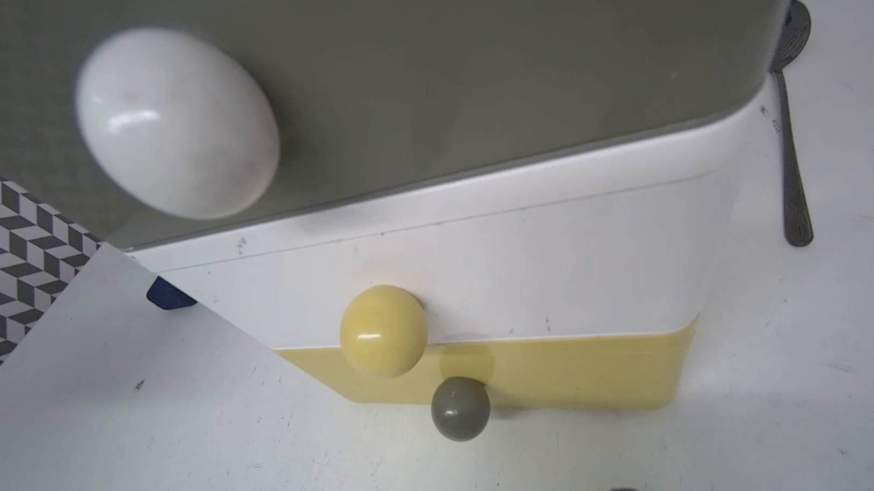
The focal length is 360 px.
[INFO] the yellow knob @ <382, 331> width across: 2.9 cm
[INFO] width across the grey knob @ <460, 409>: 2.7 cm
[INFO] the white knob @ <176, 124> z-depth: 5.7 cm
[INFO] larger camera distance the grey knob @ <460, 409> or the yellow knob @ <382, 331>: the grey knob
